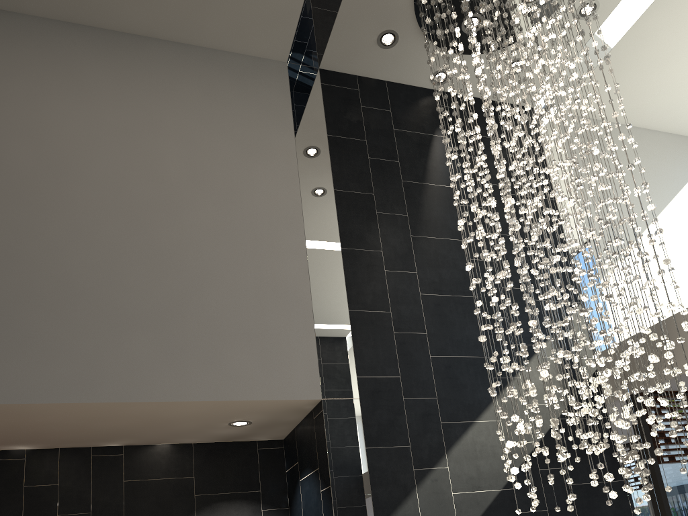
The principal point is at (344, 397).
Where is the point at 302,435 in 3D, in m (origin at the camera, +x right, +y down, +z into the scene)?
(-0.35, 0.32, 4.83)

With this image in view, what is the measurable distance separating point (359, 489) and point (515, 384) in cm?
170

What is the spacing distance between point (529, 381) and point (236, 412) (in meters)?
2.21

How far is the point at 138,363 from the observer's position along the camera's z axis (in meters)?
3.94

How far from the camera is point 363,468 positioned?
4236mm

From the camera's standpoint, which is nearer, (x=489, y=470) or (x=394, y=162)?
(x=489, y=470)

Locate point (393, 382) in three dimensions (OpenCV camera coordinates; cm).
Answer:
(39, -11, 453)

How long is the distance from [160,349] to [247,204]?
1419 mm

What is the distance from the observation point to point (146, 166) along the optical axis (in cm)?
441

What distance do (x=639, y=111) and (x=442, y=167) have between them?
8.61ft

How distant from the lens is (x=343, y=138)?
5101 mm

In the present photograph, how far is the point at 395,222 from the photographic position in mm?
5005

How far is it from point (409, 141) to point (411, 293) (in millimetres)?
1578

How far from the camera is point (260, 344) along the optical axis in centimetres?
427

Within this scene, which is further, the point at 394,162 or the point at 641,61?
the point at 641,61

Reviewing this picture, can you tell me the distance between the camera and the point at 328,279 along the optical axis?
462 cm

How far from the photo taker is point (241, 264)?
4.42 meters

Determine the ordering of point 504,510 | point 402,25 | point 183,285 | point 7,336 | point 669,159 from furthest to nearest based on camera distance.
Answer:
1. point 669,159
2. point 402,25
3. point 504,510
4. point 183,285
5. point 7,336

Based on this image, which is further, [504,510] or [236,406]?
[504,510]

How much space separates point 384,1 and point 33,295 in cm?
359

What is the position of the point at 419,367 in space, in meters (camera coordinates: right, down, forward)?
(0.61, -0.24, 4.65)

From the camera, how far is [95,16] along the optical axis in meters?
4.55

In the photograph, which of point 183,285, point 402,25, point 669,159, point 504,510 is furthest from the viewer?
point 669,159
